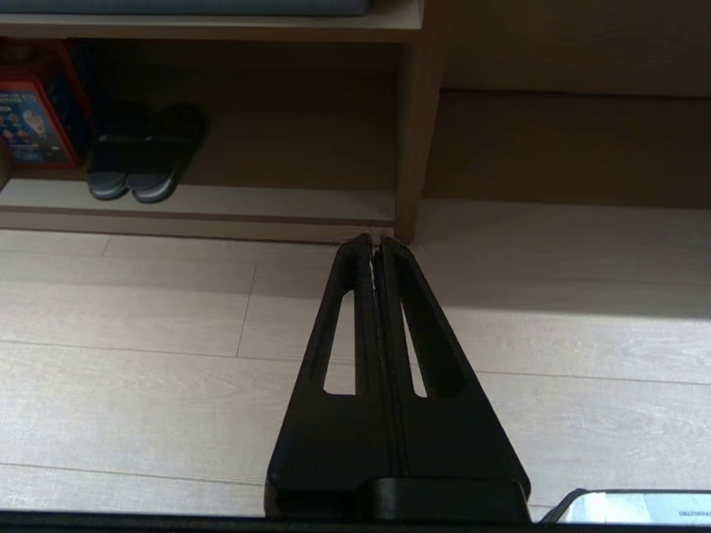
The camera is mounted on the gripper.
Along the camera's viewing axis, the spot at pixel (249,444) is 71.2cm out.
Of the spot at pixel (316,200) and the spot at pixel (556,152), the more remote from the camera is the spot at pixel (556,152).
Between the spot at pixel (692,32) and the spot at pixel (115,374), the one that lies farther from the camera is the spot at pixel (692,32).
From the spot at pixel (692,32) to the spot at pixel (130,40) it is 129.4cm.
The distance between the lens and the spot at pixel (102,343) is 80.6cm.
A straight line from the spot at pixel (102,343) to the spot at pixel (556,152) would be 101.4cm long.
